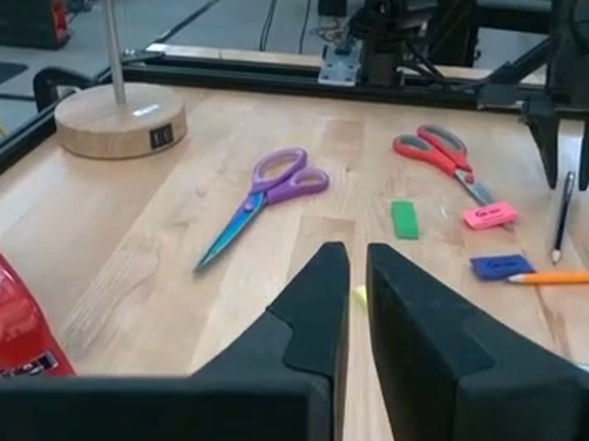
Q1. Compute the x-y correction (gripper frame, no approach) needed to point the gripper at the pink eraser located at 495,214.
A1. right 15.4 cm / down 13.9 cm

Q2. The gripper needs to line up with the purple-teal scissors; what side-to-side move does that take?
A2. left 3.1 cm

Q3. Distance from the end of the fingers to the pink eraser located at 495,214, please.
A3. ~39.9 cm

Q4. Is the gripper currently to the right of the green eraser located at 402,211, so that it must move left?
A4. no

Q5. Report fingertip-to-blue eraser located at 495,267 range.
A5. ~33.7 cm

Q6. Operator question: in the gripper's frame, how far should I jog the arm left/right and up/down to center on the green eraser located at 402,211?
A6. right 7.2 cm / down 13.9 cm

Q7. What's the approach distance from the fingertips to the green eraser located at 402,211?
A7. ~34.7 cm

